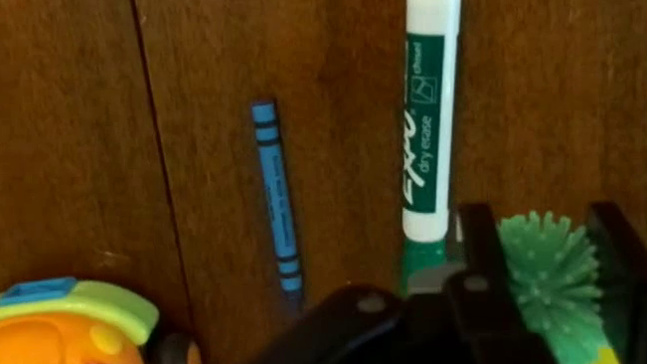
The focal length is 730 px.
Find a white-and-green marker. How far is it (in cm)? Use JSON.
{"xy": [429, 120], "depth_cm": 25.3}
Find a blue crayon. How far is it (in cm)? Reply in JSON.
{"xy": [277, 194], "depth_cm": 26.4}
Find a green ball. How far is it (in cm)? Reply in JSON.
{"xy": [551, 280], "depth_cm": 16.6}
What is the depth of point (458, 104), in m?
0.270
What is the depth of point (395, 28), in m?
0.259
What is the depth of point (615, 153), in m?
0.282
